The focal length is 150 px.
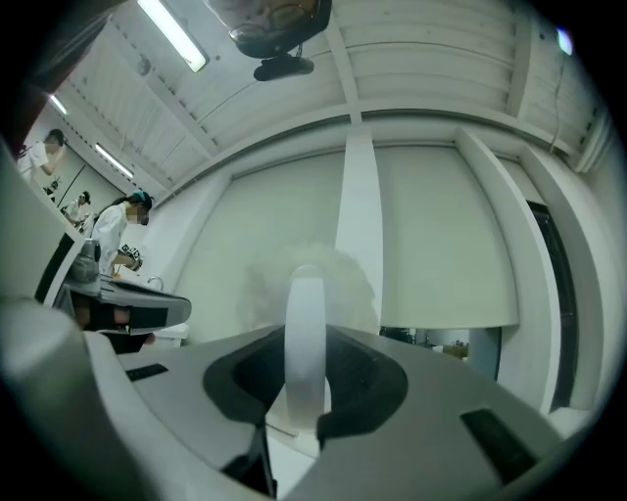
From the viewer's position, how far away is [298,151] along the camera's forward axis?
53.57 inches

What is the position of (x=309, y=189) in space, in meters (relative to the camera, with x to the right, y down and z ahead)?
(-0.031, -0.498, 1.125)

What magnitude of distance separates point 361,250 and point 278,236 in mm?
595

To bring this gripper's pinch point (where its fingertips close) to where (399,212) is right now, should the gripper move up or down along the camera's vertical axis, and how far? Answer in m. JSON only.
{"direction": "up", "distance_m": 0.284}

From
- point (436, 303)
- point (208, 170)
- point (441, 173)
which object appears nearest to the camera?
point (436, 303)

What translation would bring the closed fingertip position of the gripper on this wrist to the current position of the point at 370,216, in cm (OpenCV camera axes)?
(27.9, -21.9, 55.5)

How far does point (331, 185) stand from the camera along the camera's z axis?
1.067 m

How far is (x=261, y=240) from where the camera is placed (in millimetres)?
1033

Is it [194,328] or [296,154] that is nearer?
[194,328]

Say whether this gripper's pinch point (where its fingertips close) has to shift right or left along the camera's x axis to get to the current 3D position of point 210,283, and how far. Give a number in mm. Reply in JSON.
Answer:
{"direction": "left", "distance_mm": 800}

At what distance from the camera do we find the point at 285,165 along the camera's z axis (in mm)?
1419

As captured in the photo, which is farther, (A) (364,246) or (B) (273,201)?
(B) (273,201)

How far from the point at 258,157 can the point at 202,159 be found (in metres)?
1.109

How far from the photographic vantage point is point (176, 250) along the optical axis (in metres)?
1.167

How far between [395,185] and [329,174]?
52.4 cm

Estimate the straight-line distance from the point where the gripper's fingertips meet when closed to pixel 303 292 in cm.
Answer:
2.3

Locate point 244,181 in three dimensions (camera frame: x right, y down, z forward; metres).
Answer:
(-0.807, -0.832, 1.563)

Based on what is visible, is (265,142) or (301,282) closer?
(301,282)

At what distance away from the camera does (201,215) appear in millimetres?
1387

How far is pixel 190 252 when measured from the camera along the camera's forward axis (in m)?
1.290

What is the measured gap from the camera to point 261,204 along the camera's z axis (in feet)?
4.050

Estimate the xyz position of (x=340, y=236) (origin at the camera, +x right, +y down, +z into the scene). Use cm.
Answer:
(12.5, -7.1, 66.5)

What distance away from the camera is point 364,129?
1.007 m

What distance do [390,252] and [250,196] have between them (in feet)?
4.355

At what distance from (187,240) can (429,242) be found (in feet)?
6.559

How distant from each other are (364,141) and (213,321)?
1.752 metres

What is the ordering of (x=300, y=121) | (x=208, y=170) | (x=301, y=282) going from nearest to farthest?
(x=301, y=282) < (x=300, y=121) < (x=208, y=170)
